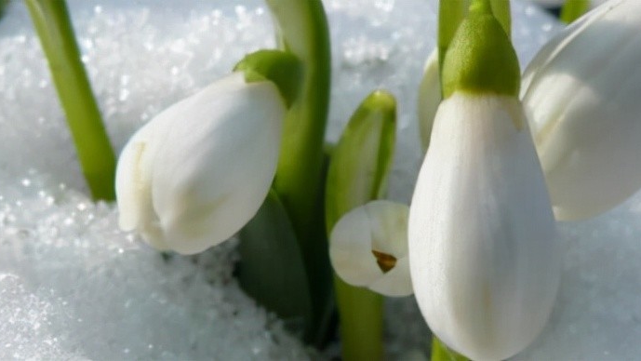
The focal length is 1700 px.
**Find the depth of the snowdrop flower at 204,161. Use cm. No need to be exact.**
16 centimeters.

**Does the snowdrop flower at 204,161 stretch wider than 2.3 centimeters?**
No.

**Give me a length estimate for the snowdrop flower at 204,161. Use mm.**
Probably 22 millimeters.

